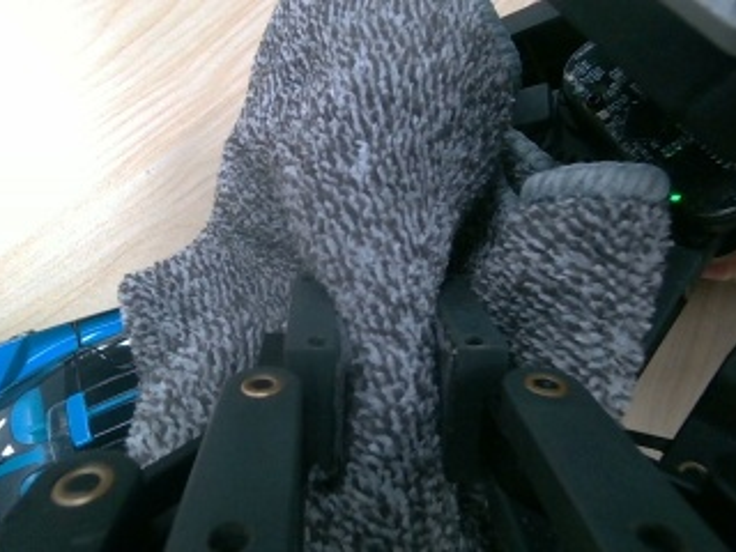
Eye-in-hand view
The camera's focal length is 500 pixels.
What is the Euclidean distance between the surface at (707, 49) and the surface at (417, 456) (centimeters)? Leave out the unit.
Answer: 8.5
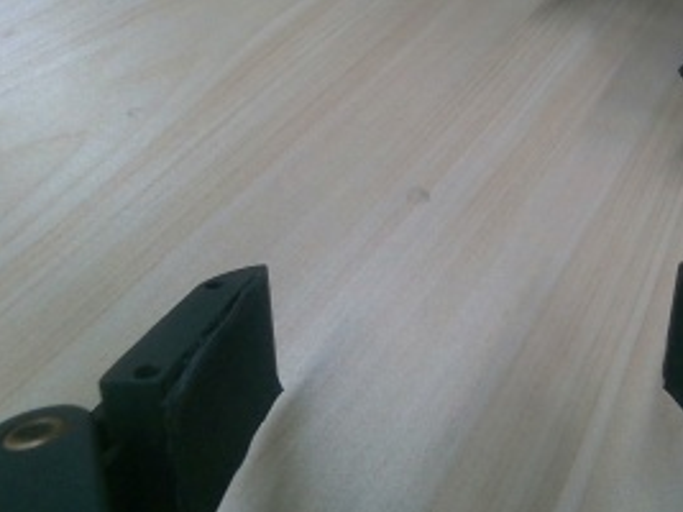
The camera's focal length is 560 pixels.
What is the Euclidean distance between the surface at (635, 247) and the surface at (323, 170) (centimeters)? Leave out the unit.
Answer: 8.8
